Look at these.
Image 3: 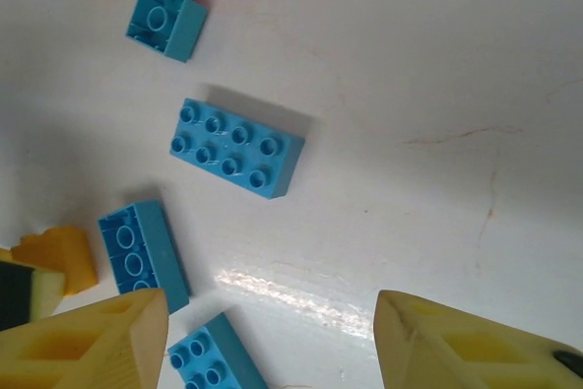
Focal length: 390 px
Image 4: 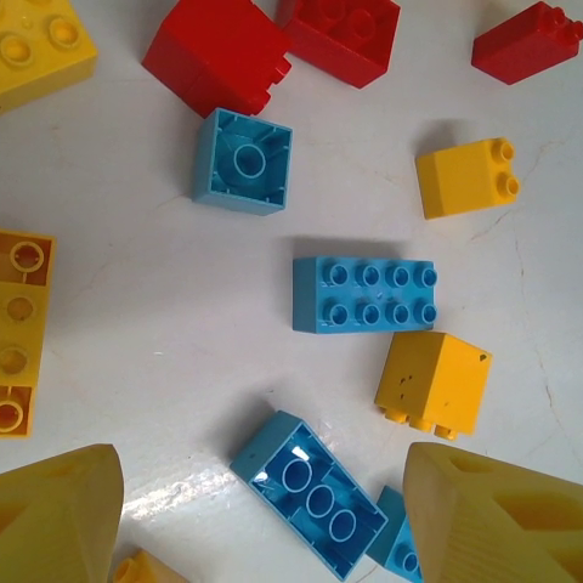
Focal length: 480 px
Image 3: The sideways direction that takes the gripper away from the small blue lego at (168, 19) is right.
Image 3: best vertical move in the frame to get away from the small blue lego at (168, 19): down
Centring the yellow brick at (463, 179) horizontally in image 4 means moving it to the left.
